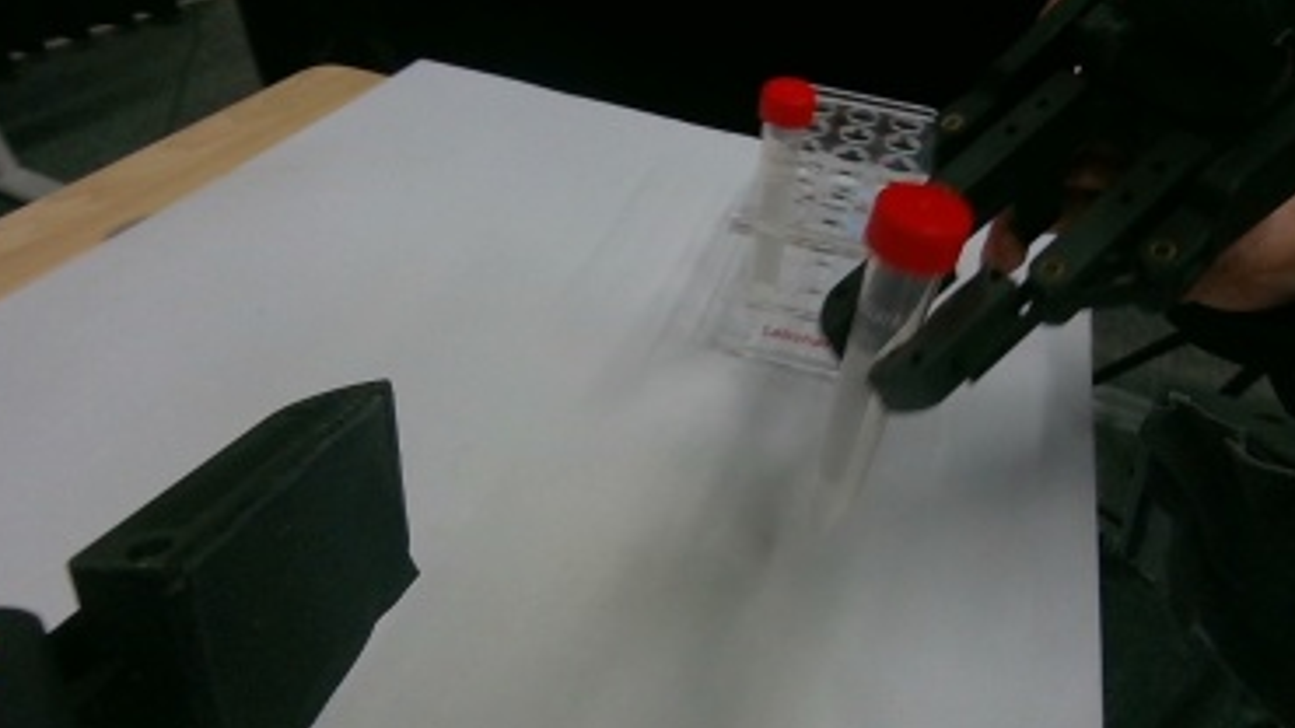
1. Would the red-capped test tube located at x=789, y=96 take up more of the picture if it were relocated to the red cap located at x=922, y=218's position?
Yes
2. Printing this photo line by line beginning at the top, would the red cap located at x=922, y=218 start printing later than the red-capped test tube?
Yes
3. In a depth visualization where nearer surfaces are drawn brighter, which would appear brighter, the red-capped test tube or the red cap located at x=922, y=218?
The red cap
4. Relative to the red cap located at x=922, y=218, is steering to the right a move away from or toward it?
Toward
